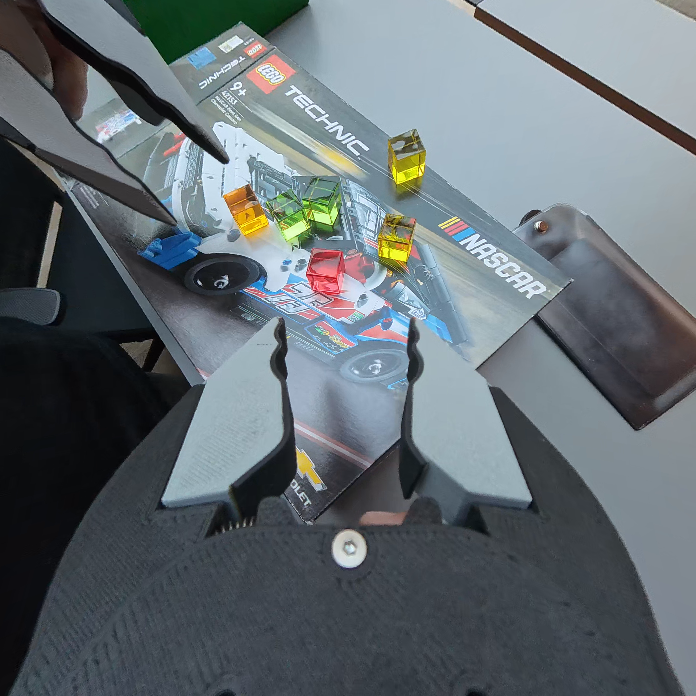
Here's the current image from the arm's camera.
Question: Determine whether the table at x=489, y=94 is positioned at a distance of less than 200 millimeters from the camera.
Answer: No

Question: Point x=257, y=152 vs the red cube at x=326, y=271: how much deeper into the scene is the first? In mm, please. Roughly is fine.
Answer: 66 millimeters

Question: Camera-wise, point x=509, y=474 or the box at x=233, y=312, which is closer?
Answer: Point x=509, y=474

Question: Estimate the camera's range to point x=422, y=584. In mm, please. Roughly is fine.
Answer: 46 millimeters

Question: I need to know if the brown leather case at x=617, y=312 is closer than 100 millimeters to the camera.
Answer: No

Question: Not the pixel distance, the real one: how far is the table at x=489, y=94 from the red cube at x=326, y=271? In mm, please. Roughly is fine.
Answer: 358 millimeters

